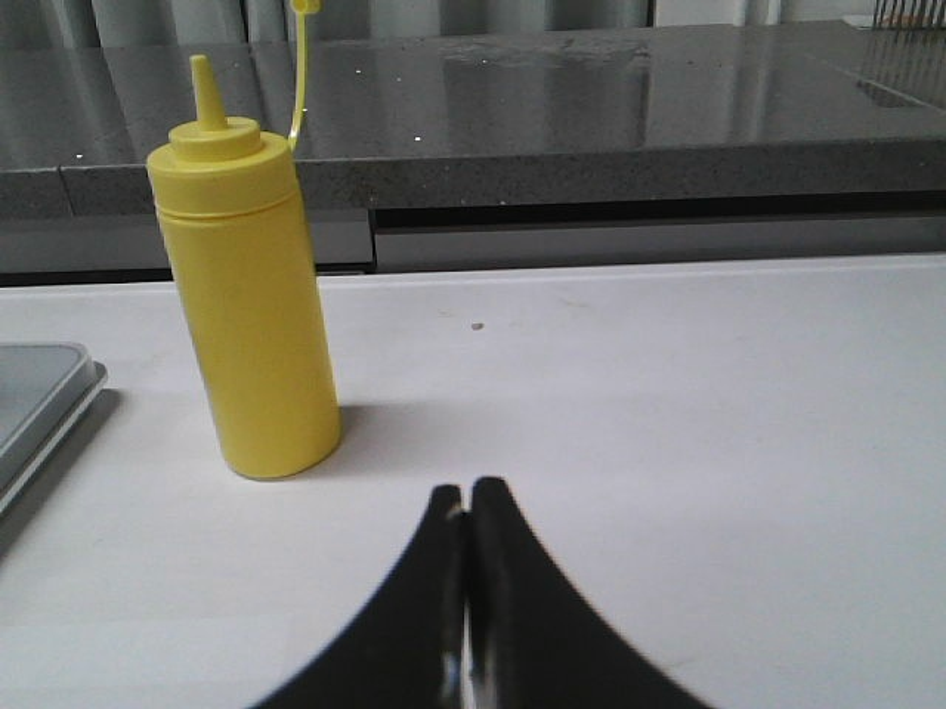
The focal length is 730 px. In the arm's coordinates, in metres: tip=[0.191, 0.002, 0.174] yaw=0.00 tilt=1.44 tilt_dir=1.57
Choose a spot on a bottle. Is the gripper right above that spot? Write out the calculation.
Bottle: pixel (225, 183)
Spot straight below the gripper: below the image
Gap right in the image: about -0.102 m
Gap up in the image: about 0.205 m
Image right, in the arm's axes = (cos(yaw), sin(yaw)) = (cos(0.00), sin(0.00)) = (1.000, 0.000)
Image up, in the arm's axes = (-sin(yaw), cos(yaw)) = (0.000, 1.000)
Move = gap right * image right + gap up * image up = -0.102 * (1.000, 0.000) + 0.205 * (0.000, 1.000) = (-0.102, 0.205) m
New position = tip + move = (0.191, 0.002) + (-0.102, 0.205) = (0.089, 0.207) m
Distance to move = sqrt((-0.102)^2 + 0.205^2) = 0.229 m
Lined up (within 0.02 m)? 0.229 >= 0.02, so no
